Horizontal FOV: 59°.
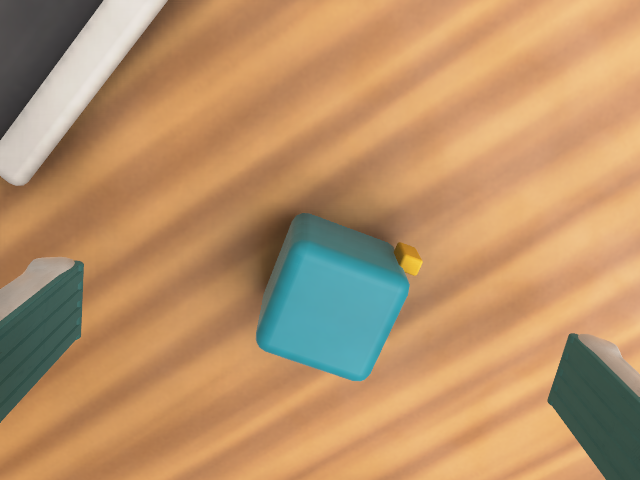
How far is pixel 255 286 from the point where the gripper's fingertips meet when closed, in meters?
0.051

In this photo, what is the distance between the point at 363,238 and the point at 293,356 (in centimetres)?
4.8

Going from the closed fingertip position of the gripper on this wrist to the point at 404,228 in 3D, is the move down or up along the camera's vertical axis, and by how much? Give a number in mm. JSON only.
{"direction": "up", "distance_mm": 32}

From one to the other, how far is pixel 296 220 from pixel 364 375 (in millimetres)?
56

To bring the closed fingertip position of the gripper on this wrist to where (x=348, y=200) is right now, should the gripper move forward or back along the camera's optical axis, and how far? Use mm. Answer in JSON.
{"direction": "forward", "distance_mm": 33}

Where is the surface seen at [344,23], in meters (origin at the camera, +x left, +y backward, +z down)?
(-0.008, -0.184, -0.071)

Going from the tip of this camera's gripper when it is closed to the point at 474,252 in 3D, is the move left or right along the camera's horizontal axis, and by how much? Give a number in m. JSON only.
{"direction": "right", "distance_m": 0.056}

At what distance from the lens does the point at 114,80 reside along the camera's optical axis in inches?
7.43

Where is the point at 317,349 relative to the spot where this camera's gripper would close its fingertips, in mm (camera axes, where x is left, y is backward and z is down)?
(3, -6, 6)

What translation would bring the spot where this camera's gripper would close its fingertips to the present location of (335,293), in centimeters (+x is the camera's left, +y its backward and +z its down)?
(-0.3, -0.1, -1.2)

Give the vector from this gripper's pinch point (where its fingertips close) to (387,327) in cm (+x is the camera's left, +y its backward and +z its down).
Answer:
(-1.9, -0.5, -0.1)

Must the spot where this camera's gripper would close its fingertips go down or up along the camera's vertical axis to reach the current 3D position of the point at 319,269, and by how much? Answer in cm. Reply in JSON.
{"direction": "up", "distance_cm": 1.9}

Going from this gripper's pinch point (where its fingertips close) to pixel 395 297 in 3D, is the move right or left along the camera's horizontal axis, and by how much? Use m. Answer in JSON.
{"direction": "right", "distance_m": 0.021}

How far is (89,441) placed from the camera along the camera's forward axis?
233 mm

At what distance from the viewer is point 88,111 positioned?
0.629 ft

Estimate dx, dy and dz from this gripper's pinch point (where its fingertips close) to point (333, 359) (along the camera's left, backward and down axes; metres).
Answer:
(-0.002, -0.008, 0.010)

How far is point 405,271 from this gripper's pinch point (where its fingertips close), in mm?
34

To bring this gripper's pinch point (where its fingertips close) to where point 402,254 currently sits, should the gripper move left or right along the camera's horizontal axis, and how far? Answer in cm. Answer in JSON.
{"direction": "right", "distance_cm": 2.5}

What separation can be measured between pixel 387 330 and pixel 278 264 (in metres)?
0.042

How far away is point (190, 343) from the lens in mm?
220
